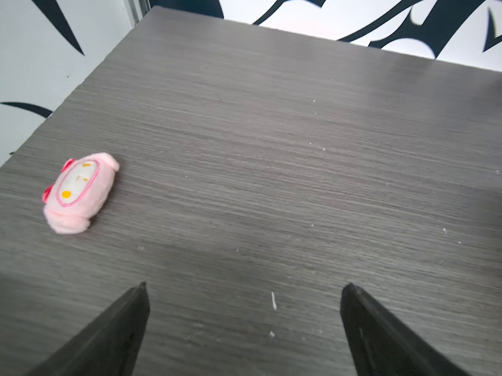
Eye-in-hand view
Prompt: Robot, how far are your fingertips from the small pink plush?
Response: approximately 13.5 centimetres

